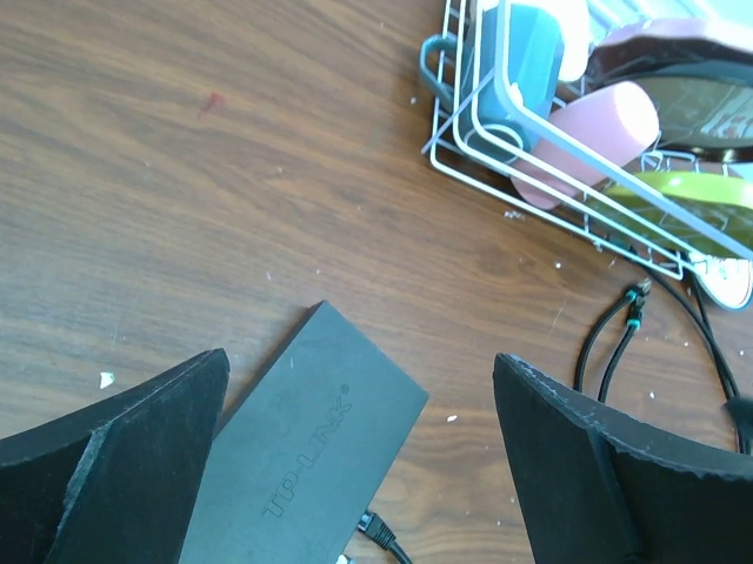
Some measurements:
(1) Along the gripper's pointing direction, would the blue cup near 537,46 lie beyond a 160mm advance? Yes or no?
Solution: yes
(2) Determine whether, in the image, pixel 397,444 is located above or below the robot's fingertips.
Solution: below
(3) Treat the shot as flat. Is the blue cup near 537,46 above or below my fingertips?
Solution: above
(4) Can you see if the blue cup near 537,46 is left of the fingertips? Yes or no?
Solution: no
